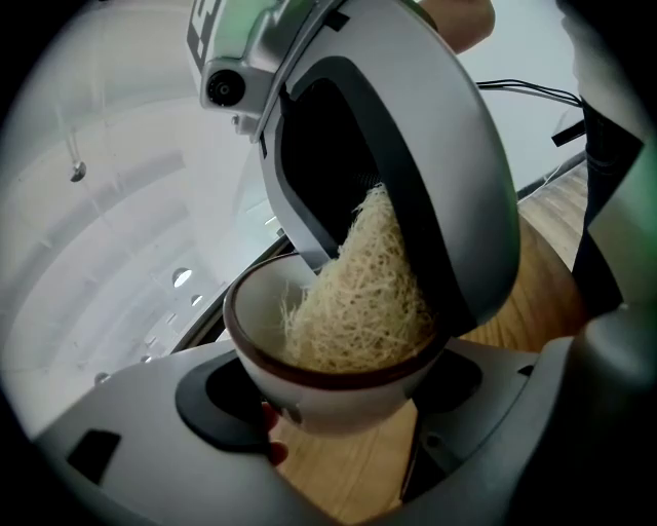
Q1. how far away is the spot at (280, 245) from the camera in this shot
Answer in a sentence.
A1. Relative to the camera, the spot at (280, 245) sits at a depth of 60.7 centimetres.

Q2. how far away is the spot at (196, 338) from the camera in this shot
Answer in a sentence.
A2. Relative to the camera, the spot at (196, 338) sits at a depth of 31.4 centimetres.

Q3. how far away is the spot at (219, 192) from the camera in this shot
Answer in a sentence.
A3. Relative to the camera, the spot at (219, 192) sits at a depth of 219.1 centimetres.

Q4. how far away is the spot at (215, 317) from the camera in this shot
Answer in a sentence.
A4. Relative to the camera, the spot at (215, 317) sits at a depth of 36.9 centimetres.

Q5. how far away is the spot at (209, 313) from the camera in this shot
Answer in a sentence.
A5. Relative to the camera, the spot at (209, 313) sits at a depth of 36.7 centimetres.

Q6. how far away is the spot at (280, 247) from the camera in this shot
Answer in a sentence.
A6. Relative to the camera, the spot at (280, 247) sits at a depth of 60.2 centimetres.

